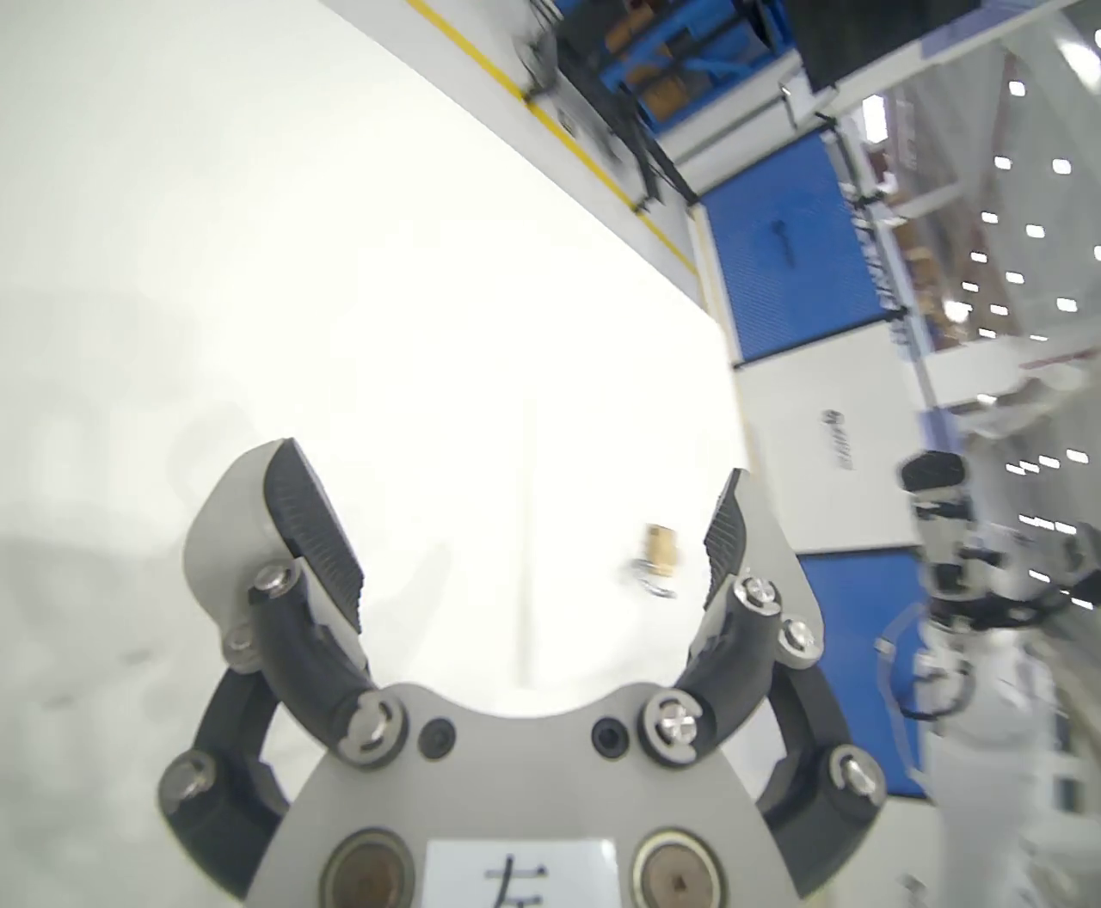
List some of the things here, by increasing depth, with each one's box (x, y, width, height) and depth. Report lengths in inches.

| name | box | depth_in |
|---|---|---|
| brass padlock | [644, 525, 34, 53] | 15.7 |
| brown cardboard box | [606, 5, 49, 48] | 70.6 |
| blue shelf rack | [600, 0, 195, 133] | 73.7 |
| brown cardboard box | [627, 46, 65, 75] | 91.7 |
| brown cardboard box | [906, 250, 37, 38] | 127.1 |

